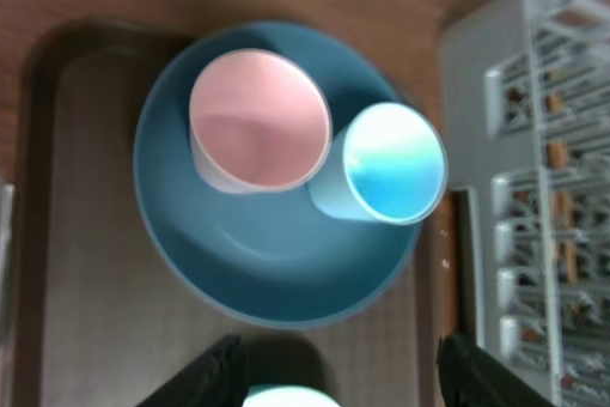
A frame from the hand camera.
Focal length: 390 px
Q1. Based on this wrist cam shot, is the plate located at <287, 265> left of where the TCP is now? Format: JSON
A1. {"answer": true}

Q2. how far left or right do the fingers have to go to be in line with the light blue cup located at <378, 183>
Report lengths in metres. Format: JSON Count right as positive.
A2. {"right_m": 0.029}

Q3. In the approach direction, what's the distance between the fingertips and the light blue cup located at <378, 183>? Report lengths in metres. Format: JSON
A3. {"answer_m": 0.206}

